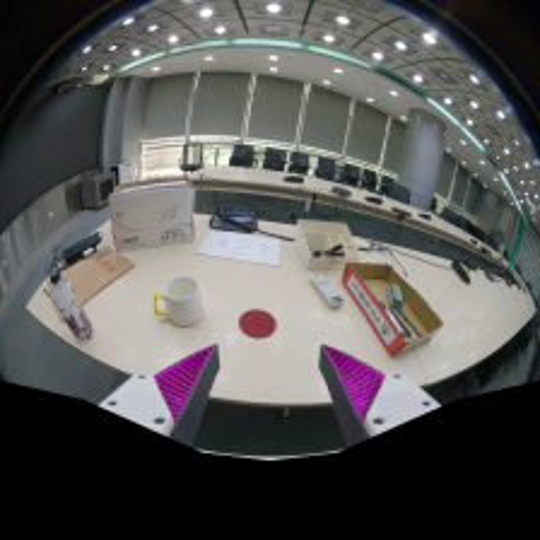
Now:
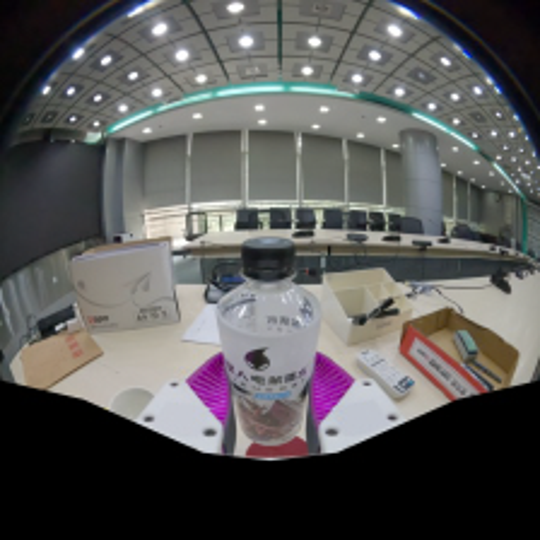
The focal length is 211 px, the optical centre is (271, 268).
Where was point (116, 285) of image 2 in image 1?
[150, 214]
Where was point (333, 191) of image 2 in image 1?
[332, 142]
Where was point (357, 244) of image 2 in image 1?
[340, 198]
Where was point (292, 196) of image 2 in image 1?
[291, 139]
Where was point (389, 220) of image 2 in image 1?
[381, 181]
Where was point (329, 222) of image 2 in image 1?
[321, 170]
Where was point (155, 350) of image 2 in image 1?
[177, 260]
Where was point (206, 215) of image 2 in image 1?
[202, 147]
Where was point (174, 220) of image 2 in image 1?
[170, 150]
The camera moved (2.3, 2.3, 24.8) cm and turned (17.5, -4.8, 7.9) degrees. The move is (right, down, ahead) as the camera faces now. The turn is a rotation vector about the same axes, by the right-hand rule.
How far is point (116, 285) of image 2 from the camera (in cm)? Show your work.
Match in image 1: (150, 214)
Lens distortion: too large to triangulate
Depth by eye ~ 43.4 cm
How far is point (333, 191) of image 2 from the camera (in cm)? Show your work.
Match in image 1: (332, 142)
Lens distortion: too large to triangulate
Depth by eye ~ 527.7 cm
